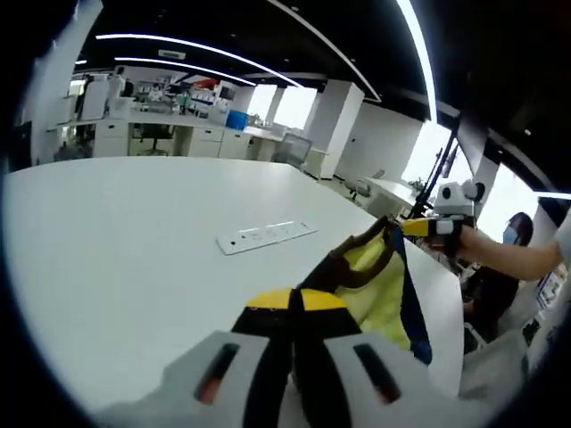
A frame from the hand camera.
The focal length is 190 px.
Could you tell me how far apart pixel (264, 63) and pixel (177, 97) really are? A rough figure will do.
271 cm
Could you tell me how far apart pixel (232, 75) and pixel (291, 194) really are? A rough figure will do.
674 cm
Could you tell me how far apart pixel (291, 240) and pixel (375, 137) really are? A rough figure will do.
509 cm
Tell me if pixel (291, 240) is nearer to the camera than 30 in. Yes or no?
Yes
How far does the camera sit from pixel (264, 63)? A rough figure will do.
415 cm
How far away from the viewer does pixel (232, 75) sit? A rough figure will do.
514 cm
